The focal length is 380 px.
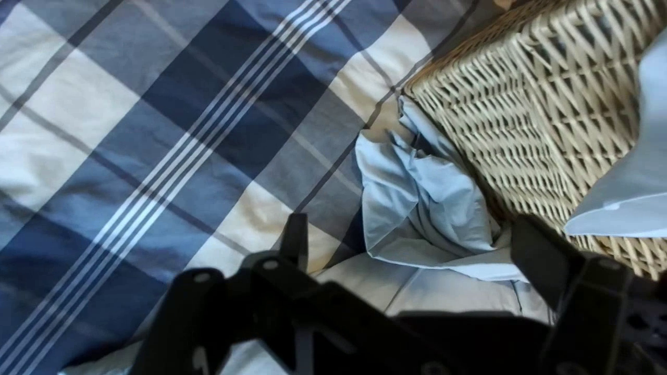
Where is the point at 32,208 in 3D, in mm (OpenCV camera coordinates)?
(-313, 20, 394)

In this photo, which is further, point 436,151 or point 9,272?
point 436,151

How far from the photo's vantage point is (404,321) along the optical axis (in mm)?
95

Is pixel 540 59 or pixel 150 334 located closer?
pixel 150 334

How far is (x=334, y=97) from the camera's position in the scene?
1.679ft

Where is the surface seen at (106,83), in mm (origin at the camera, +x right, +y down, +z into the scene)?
(-246, -113, 409)

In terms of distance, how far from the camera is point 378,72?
21.34 inches

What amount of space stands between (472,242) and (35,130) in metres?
0.516

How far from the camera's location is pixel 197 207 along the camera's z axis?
45.2 centimetres

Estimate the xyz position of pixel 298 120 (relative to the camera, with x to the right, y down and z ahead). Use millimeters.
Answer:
(-48, -89, 491)

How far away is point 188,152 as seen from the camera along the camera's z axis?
0.445m

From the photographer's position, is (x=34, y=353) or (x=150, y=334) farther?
(x=34, y=353)

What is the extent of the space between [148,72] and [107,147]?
3.69 inches

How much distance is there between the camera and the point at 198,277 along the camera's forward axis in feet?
0.348

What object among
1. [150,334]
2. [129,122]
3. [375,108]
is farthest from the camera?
[375,108]

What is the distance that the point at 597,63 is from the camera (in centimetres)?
33.6

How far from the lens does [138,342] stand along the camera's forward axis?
441 millimetres

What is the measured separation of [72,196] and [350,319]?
42.8 cm

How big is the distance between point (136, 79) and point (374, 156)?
0.999ft

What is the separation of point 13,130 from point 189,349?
0.428 m

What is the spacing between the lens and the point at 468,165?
1.844 feet

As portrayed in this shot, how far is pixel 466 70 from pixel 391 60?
0.122 m

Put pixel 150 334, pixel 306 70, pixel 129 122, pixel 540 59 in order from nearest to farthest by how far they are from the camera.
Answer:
pixel 150 334 < pixel 540 59 < pixel 129 122 < pixel 306 70
